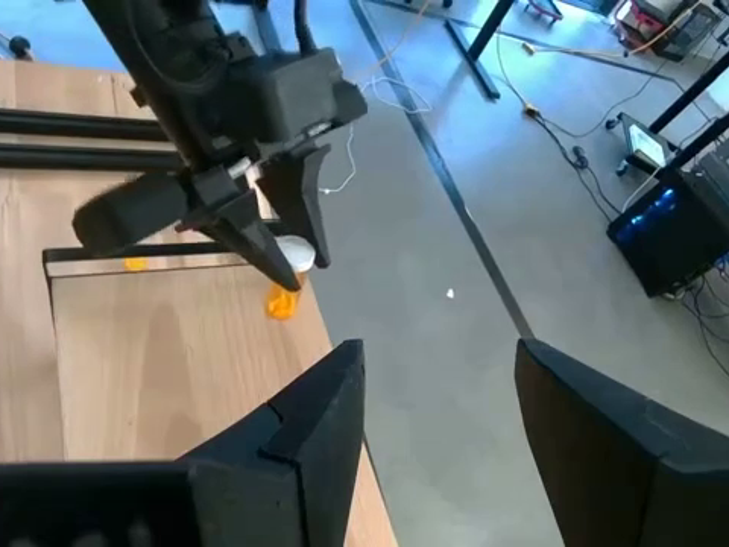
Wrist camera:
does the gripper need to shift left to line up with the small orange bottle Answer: Yes
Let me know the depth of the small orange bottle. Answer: Approx. 33.0cm
